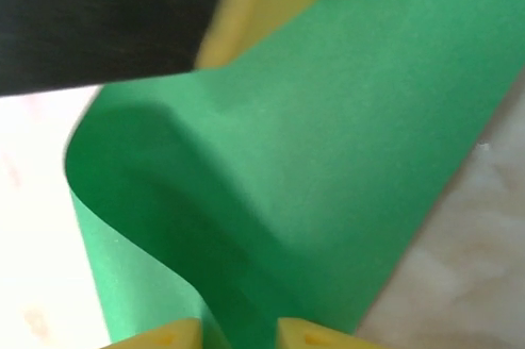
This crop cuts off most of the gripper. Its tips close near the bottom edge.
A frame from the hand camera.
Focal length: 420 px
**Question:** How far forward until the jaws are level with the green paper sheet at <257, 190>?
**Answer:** 2.4 cm forward.

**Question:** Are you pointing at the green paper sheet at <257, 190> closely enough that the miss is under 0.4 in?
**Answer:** No

